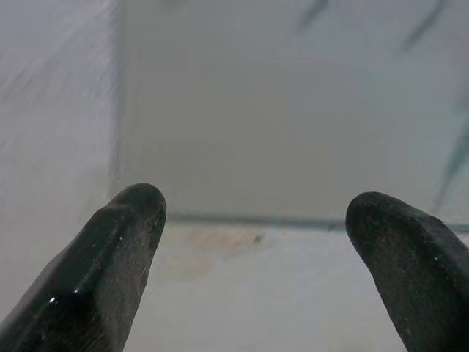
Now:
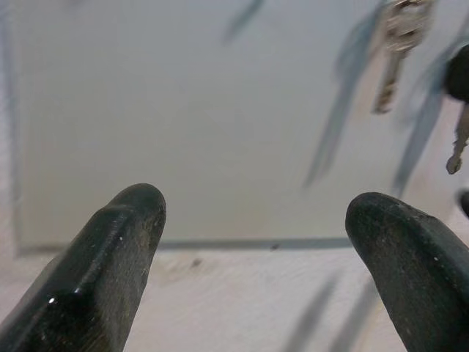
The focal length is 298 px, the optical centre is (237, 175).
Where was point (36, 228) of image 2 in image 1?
hidden
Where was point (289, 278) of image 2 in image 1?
[345, 260]
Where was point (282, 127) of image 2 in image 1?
[349, 111]
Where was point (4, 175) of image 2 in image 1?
[108, 150]
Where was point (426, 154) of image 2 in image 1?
out of view
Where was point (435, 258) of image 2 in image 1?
on the gripper
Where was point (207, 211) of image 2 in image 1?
[274, 190]
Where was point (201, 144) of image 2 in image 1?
[274, 127]
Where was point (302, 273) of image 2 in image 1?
hidden
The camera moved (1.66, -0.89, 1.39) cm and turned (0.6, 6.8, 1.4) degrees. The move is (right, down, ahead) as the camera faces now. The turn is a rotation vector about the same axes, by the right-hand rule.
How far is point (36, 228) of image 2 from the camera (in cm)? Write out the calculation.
Same point in image 1: hidden, so can't triangulate
Depth ≈ 13.6 cm
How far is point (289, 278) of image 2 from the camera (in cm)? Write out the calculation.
Same point in image 1: (345, 260)
Lens distortion: small
With the camera's turn undone = (345, 260) rotated by (-0.6, -6.8, -1.4) degrees = (309, 258)
Shift in x = 309 - 289 = 20 px
Pixels from centre = 309 - 237 = 72 px
Depth = (focal length × move right - pixels from centre × move ahead) / shift = (298 × 1.66 - 72 × 1.39) / 20 = (494.68 - 100.08) / 20 = 394.6 / 20 = 19.7 cm
